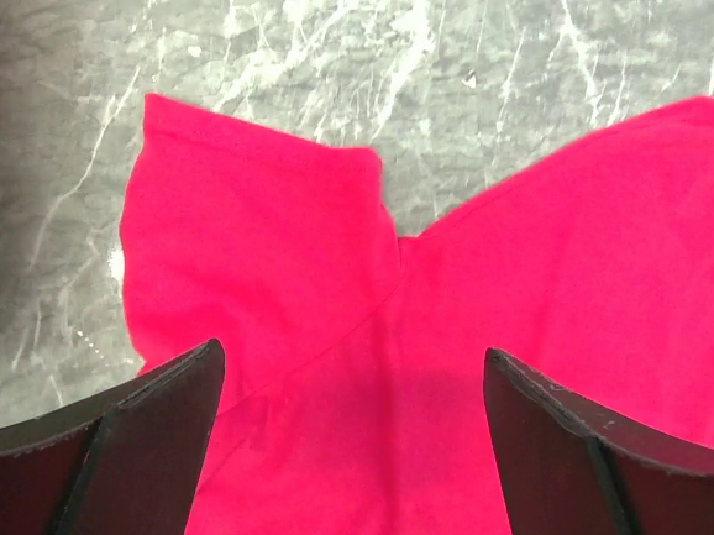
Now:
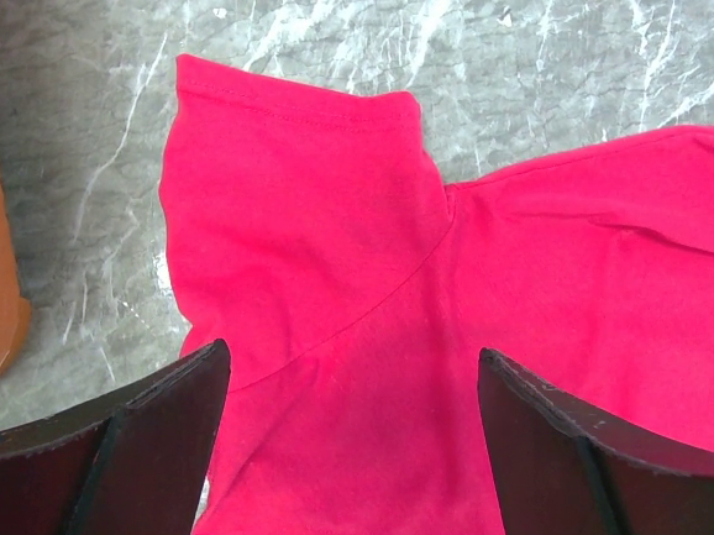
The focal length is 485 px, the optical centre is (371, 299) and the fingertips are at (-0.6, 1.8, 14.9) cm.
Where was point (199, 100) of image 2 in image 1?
[166, 138]
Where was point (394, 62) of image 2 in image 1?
[362, 113]
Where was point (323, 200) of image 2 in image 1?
[282, 244]
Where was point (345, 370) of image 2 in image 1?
[294, 409]
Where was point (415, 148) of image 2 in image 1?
[374, 201]
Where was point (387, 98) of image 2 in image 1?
[349, 151]
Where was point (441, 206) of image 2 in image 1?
[394, 257]
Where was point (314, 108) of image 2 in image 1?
[280, 153]
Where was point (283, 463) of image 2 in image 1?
[229, 498]
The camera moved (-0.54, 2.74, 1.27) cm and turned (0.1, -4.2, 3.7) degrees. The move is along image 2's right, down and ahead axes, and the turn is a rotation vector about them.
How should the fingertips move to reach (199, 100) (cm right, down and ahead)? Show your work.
In image 1: (166, 138)
Lens distortion: small
Without the rotation = (166, 138) rotated by (-0.1, 4.2, -3.7) degrees = (197, 156)
Disparity in y = 156 - 100 = 56 px
Pixels from centre = 156 - 299 = -143 px
Depth = (focal length * move down - pixels from centre * move ahead) / disparity = (485 * 2.74 - (-143) * 1.27) / 56 = (1328.9 - (-181.61)) / 56 = 1510.51 / 56 = 27.0 cm
Right of the camera: about -9.7 cm
Down from the camera: about -11.2 cm
From the fingertips = (right, down, depth) - fingertips = (-9.7, -11.2, 27.0) - (-0.6, 1.8, 14.9) = (-9.1, -13.0, 12.1) cm
Between the fingers? no
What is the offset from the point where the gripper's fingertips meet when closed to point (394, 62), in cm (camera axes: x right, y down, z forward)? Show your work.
In image 1: (362, 113)
Lens distortion: small
Without the rotation = (362, 113) rotated by (-0.1, 4.2, -3.7) degrees = (386, 114)
Disparity in y = 114 - 62 = 52 px
Pixels from centre = 114 - 299 = -185 px
Depth = (focal length * move down - pixels from centre * move ahead) / disparity = (485 * 2.74 - (-185) * 1.27) / 52 = (1328.9 - (-234.95)) / 52 = 1563.85 / 52 = 30.1 cm
Right of the camera: about 1.5 cm
Down from the camera: about -14.8 cm
From the fingertips = (right, down, depth) - fingertips = (1.5, -14.8, 30.1) - (-0.6, 1.8, 14.9) = (2.1, -16.6, 15.2) cm
Between the fingers? no
